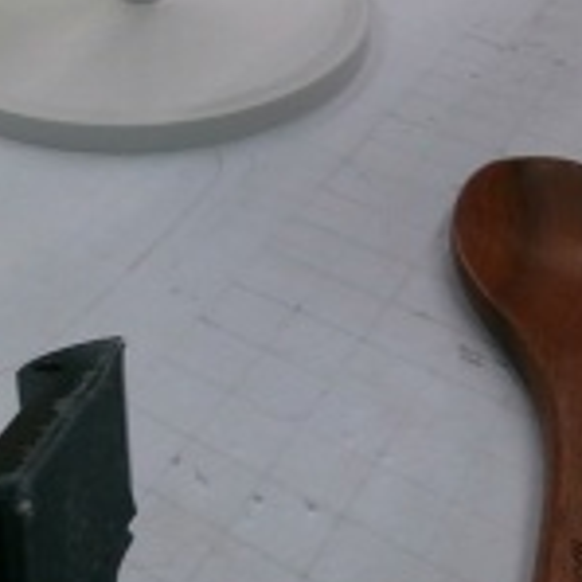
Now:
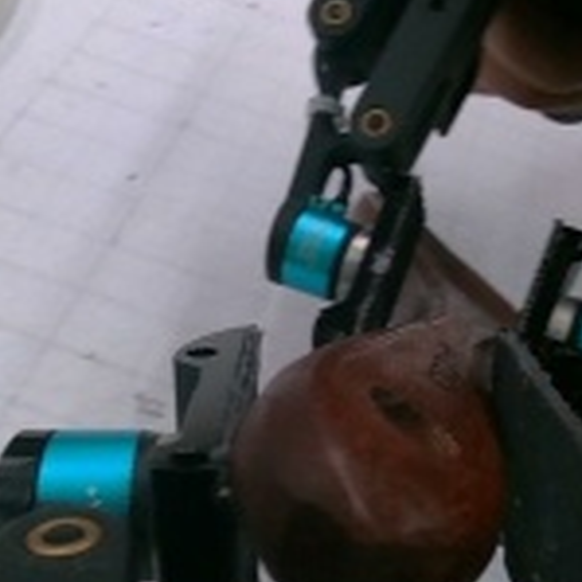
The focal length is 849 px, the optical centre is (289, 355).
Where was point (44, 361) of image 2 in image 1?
[386, 314]
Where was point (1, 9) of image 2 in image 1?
[354, 61]
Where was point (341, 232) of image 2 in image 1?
moved
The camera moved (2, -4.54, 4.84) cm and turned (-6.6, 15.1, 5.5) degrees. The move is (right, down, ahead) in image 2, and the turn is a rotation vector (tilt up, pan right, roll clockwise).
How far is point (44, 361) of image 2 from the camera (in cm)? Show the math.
Same point in image 1: (386, 314)
Lens distortion: small
Corrected for the turn = (386, 314) rotated by (6.6, -15.1, -5.5) degrees = (151, 216)
Shift in y = 216 - 361 = -145 px
Pixels from centre = 216 - 355 = -139 px
Depth = (focal length * move down - pixels from centre * move ahead) / shift = (849 * (-4.54) - (-139) * 4.84) / (-145) = (-3854.46 - (-672.76)) / (-145) = -3181.7 / (-145) = 21.9 cm
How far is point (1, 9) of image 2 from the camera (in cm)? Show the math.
Same point in image 1: (354, 61)
Lens distortion: small
Corrected for the turn = (354, 61) rotated by (6.6, -15.1, -5.5) degrees = (90, -55)
Shift in x = 90 - 1 = 89 px
Pixels from centre = 90 - 289 = -199 px
Depth = (focal length * move right - pixels from centre * move ahead) / shift = (849 * 2 - (-199) * 4.84) / 89 = (1698 - (-963.16)) / 89 = 2661.16 / 89 = 29.9 cm
